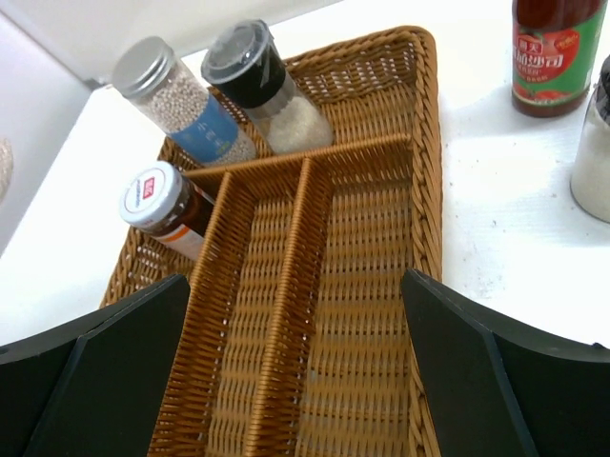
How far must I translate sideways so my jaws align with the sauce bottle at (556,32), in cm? right 16.4 centimetres
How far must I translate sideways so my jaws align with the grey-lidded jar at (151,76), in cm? left 11.9 centimetres
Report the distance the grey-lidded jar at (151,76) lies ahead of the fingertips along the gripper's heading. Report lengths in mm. 208 millimetres
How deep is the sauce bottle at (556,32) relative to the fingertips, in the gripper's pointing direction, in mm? 164 millimetres
